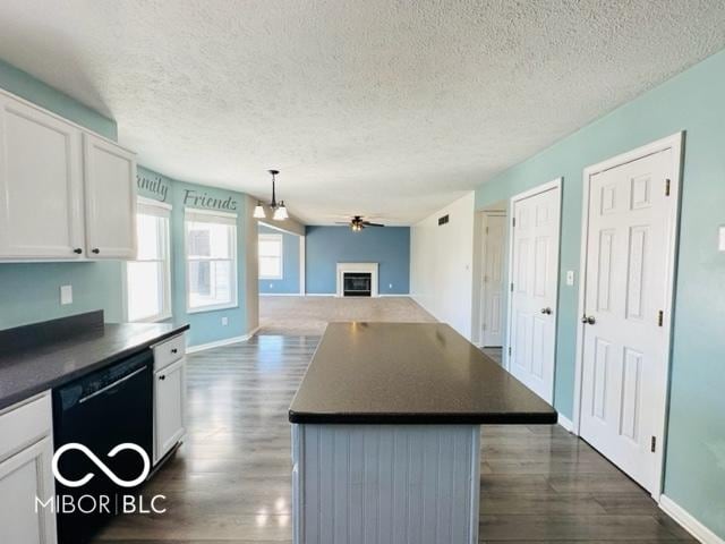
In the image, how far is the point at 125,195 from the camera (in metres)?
2.38

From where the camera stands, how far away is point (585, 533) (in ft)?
5.90

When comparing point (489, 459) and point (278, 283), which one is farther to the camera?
point (278, 283)

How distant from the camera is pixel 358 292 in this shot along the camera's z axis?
1206 cm

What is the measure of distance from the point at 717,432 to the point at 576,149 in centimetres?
206

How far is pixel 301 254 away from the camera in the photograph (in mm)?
11820

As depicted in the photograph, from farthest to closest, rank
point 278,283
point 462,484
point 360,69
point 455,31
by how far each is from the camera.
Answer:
point 278,283 > point 360,69 > point 455,31 > point 462,484

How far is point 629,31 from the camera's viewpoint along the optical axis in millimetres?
1543

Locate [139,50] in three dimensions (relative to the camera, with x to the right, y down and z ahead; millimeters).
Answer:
(-1078, -1072, 1712)

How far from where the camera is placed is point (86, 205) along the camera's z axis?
2047 millimetres

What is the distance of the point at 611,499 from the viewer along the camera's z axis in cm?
205

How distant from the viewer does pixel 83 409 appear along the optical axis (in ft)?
5.14

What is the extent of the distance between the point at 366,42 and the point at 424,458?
1.78 m

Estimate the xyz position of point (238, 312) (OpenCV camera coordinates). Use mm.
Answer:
(-1969, 638, 5613)

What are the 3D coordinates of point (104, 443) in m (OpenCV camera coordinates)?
(-1.25, 0.83, 1.71)

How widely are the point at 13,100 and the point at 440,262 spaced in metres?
6.90

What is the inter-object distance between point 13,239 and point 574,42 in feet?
9.01

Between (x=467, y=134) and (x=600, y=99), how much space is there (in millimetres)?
910

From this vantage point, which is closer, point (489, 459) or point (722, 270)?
point (722, 270)

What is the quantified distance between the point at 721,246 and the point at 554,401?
6.11ft

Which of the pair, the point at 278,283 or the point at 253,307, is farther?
the point at 278,283

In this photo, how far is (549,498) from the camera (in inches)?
81.0

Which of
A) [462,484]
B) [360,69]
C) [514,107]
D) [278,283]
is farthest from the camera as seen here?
[278,283]
